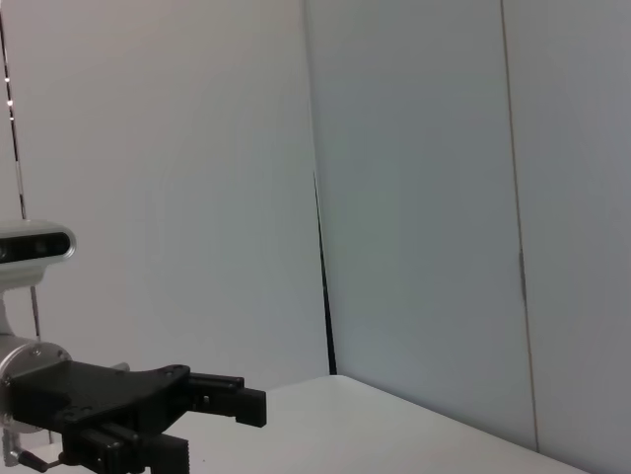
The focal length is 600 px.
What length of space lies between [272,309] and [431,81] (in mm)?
401

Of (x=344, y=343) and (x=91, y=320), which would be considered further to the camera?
(x=344, y=343)

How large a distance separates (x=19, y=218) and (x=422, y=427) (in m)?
0.53

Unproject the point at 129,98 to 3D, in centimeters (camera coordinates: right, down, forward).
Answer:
(-24.7, -18.0, 77.3)

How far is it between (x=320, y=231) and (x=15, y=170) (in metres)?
0.42

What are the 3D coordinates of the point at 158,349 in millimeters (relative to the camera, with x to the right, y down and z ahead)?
(-218, 148, 799)

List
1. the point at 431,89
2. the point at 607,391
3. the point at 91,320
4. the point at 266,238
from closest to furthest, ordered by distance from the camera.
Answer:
the point at 607,391 < the point at 431,89 < the point at 91,320 < the point at 266,238

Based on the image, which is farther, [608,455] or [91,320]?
[91,320]

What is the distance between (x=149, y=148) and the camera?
2.581 ft

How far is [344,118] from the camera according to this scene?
32.98 inches

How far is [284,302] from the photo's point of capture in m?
0.90

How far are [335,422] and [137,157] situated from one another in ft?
1.38

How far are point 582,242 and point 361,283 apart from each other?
1.182 ft

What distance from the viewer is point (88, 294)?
2.468 feet

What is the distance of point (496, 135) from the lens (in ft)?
2.00

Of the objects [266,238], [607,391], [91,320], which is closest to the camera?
[607,391]

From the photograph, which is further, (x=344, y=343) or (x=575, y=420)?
(x=344, y=343)

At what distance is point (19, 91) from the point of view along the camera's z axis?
0.71m

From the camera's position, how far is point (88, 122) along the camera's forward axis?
29.46 inches

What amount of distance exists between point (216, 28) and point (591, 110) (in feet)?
1.71

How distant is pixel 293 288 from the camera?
0.90 meters

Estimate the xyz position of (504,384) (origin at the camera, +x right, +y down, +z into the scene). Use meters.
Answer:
(0.194, 0.156, 0.641)

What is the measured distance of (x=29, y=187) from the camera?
71.6 centimetres
